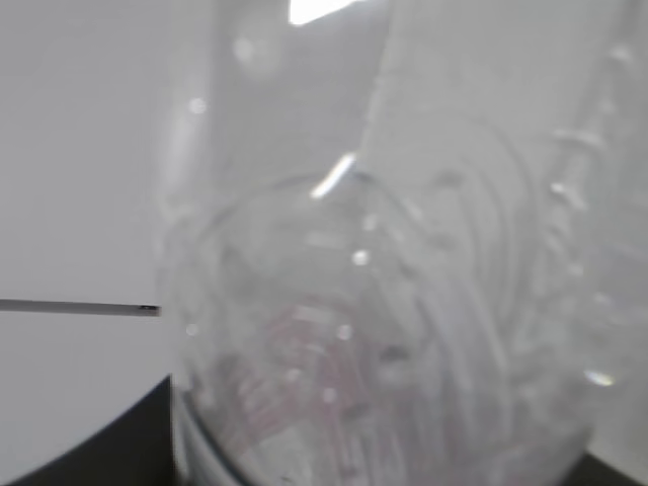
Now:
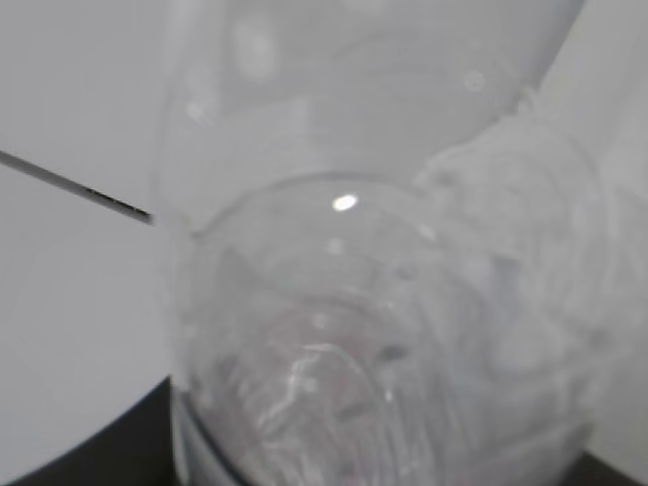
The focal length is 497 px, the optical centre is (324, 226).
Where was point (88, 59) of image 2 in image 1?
[96, 188]
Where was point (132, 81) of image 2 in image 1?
[140, 192]
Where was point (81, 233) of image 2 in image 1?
[145, 346]
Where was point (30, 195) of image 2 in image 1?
[89, 329]
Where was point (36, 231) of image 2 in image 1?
[106, 359]
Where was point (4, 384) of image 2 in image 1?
out of view
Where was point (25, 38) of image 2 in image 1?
[38, 193]
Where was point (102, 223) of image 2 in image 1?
[161, 329]
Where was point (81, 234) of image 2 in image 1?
[146, 347]
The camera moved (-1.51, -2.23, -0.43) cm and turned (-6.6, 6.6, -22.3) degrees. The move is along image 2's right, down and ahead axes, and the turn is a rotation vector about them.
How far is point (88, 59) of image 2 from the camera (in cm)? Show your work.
Match in image 1: (96, 188)
Lens distortion: small
Corrected for the turn = (96, 188) rotated by (6.6, -6.6, 22.3) degrees = (63, 23)
Disparity in y = 23 - 59 = -36 px
Pixels from centre = 23 - 226 = -203 px
Depth = (focal length * move down - pixels from centre * move ahead) / disparity = (497 * (-2.23) - (-203) * (-0.43)) / (-36) = (-1108.31 - 87.29) / (-36) = -1195.6 / (-36) = 33.2 cm
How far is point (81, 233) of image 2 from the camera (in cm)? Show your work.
Match in image 1: (145, 346)
Lens distortion: small
Corrected for the turn = (145, 346) rotated by (6.6, -6.6, 22.3) degrees = (58, 202)
Disparity in y = 202 - 233 = -31 px
Pixels from centre = 202 - 226 = -24 px
Depth = (focal length * move down - pixels from centre * move ahead) / disparity = (497 * (-2.23) - (-24) * (-0.43)) / (-31) = (-1108.31 - 10.32) / (-31) = -1118.63 / (-31) = 36.1 cm
